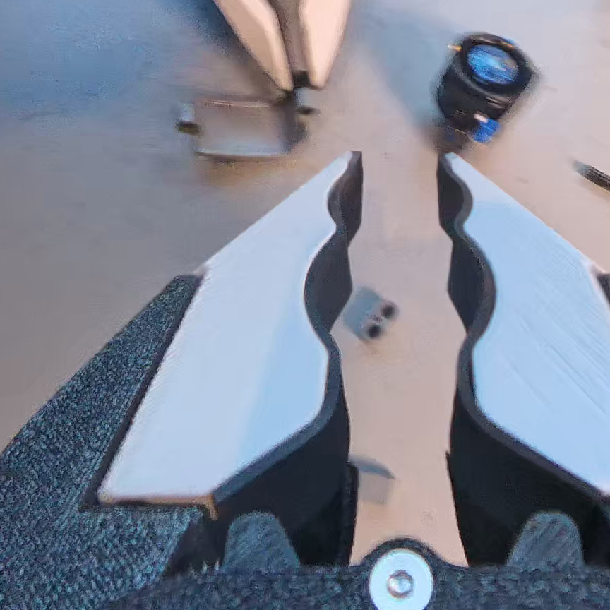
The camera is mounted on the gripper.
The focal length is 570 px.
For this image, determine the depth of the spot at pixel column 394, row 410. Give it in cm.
19.2 centimetres
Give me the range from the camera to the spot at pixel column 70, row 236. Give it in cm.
20.5 centimetres
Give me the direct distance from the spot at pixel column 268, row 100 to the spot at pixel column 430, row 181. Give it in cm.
6.9 centimetres
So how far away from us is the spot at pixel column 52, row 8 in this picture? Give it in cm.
22.1 centimetres
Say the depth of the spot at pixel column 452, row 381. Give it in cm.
19.3 centimetres
